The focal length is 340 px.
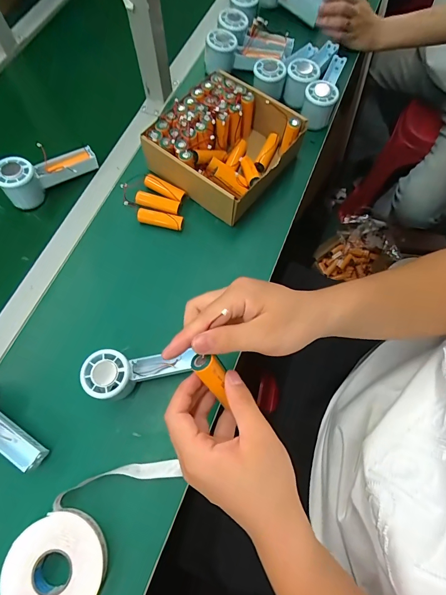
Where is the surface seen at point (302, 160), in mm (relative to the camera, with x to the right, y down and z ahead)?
(141, -245, 601)

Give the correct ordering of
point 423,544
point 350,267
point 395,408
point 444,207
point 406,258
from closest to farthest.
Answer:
point 423,544 → point 395,408 → point 444,207 → point 406,258 → point 350,267

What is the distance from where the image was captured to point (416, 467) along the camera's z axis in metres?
0.327

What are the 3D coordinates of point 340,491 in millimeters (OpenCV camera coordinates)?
(135, 224, 387)

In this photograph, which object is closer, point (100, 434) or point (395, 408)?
point (395, 408)

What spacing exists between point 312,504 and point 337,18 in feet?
2.715

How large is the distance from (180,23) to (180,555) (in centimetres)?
111.7

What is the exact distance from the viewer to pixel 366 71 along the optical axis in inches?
42.20

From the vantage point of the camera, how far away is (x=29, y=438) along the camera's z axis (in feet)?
1.343

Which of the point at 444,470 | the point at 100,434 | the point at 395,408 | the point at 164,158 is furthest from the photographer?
the point at 164,158

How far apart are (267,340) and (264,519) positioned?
0.140 meters

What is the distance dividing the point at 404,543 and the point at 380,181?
126.9 centimetres

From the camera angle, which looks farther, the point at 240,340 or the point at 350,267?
the point at 350,267

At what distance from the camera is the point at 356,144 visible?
138.2 cm

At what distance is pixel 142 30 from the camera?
511 millimetres

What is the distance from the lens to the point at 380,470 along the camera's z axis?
337 millimetres

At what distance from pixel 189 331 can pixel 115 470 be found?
0.232 m

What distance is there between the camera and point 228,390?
0.300 m

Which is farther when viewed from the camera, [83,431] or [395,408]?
[83,431]

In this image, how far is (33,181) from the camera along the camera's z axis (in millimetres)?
525

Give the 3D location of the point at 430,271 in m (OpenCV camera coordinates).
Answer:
(0.230, -0.029, 0.372)

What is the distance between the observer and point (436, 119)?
99.1cm

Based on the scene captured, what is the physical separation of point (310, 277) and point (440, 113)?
2.418 ft
